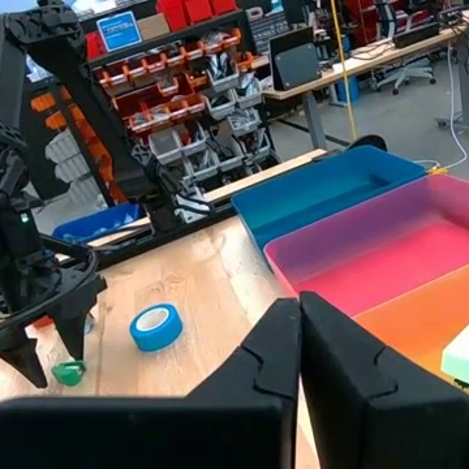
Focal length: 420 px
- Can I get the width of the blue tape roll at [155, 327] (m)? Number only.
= 0.060
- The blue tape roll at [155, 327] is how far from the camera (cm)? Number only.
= 50.9
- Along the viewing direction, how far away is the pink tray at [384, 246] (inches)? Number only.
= 21.9
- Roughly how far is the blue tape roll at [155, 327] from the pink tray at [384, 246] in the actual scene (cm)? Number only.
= 31.2
